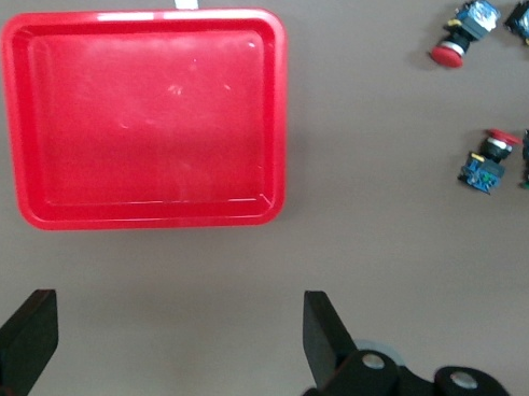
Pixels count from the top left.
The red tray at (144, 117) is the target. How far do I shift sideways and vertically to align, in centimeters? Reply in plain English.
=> Centering the claw on the red tray means moving it 6.9 cm left and 6.1 cm up.
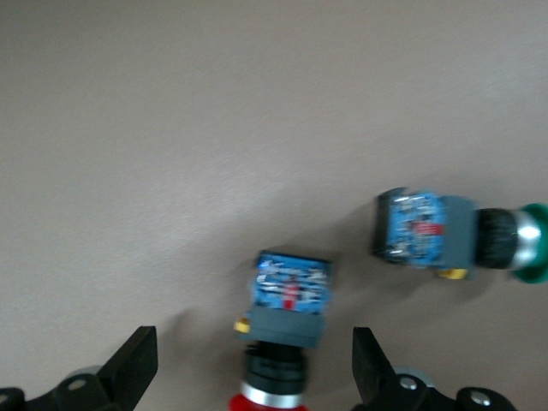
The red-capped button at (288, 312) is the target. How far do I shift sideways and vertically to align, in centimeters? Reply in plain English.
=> Centering the claw on the red-capped button at (288, 312) means moving it 1.5 cm right and 1.8 cm up.
